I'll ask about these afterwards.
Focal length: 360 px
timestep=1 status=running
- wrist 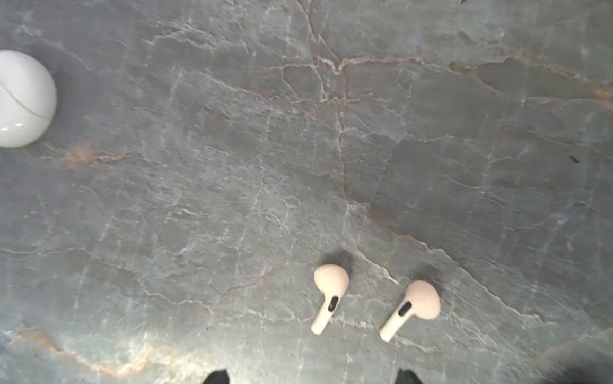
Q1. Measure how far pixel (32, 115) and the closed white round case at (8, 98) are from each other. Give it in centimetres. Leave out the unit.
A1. 1.4

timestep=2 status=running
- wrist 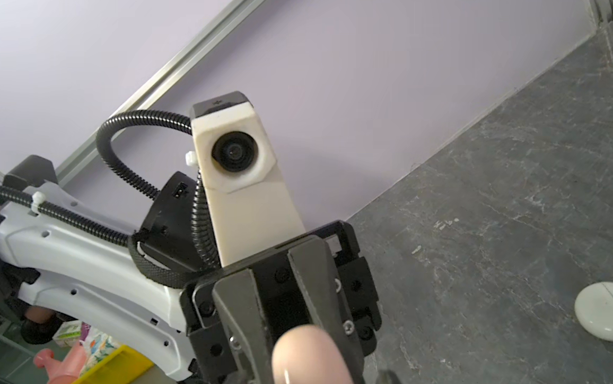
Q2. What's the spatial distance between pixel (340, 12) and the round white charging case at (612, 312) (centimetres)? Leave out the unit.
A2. 50.6

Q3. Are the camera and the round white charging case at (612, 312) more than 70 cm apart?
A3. no

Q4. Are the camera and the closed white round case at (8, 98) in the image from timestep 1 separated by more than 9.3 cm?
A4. yes

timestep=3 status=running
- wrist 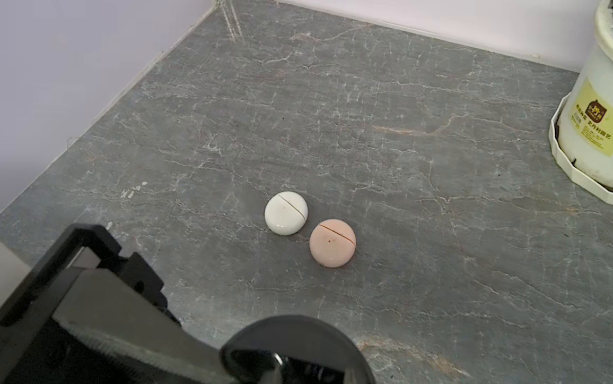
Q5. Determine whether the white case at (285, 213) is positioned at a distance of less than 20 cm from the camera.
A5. no

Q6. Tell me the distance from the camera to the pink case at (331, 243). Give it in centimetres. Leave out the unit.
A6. 37.7

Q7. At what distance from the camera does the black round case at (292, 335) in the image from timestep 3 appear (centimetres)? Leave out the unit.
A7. 10.4

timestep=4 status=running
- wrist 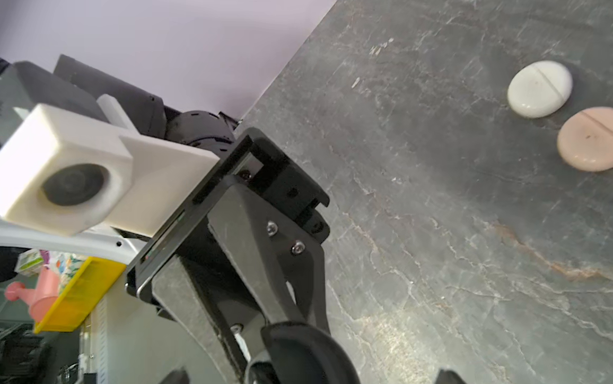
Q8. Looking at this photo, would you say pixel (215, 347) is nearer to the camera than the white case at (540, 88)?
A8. yes

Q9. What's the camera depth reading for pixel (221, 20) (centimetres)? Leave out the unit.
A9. 58.9

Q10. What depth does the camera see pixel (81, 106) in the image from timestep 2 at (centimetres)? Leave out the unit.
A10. 60.2

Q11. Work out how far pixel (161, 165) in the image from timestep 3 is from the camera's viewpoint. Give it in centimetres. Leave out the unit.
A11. 50.1

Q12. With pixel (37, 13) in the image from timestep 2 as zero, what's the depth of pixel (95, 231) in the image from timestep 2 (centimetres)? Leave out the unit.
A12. -20.3

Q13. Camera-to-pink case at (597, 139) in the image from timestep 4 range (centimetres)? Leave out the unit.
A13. 27.8

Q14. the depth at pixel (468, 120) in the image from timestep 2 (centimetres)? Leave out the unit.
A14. 67.8

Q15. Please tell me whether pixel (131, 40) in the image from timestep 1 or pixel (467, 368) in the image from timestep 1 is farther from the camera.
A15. pixel (131, 40) in the image from timestep 1

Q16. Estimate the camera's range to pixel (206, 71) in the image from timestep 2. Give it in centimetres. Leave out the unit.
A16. 59.6

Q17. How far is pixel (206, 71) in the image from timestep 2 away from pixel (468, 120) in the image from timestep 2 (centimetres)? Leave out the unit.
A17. 48.5

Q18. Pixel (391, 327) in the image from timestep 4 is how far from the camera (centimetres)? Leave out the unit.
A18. 36.4

